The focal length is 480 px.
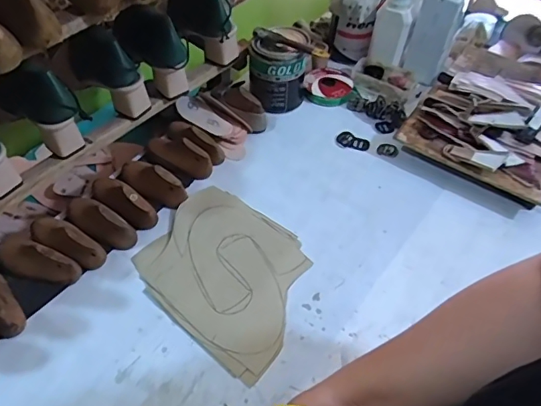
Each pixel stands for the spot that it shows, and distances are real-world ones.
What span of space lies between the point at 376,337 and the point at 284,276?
153mm

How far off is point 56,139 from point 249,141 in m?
0.341

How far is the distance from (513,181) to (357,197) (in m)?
0.248

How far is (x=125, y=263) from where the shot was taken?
28.41 inches

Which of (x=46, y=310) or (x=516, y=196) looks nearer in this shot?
(x=46, y=310)

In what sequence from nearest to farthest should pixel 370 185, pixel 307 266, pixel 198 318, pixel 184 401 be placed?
pixel 184 401
pixel 198 318
pixel 307 266
pixel 370 185

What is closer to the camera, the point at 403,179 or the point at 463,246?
the point at 463,246

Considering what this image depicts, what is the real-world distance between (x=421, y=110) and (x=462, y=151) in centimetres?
10.9

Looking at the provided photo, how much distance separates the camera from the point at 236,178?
2.713ft

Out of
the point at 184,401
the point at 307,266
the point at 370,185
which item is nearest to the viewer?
the point at 184,401

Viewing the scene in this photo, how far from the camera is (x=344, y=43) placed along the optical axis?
1.027 m

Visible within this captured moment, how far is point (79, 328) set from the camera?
0.654m

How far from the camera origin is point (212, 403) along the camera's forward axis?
60.0 cm

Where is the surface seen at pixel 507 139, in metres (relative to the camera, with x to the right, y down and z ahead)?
(0.399, -0.108, 0.832)

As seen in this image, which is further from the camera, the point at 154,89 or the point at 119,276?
the point at 154,89

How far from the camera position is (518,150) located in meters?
0.824

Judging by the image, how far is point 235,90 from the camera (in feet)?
3.024

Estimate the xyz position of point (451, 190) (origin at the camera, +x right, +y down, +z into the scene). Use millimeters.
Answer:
(311, -22, 846)

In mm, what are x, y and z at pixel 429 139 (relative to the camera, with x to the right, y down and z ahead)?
(273, -109, 844)

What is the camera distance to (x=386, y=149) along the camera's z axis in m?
0.890

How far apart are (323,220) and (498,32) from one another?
1010 millimetres

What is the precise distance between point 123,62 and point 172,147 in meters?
0.171

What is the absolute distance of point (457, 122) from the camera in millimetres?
853
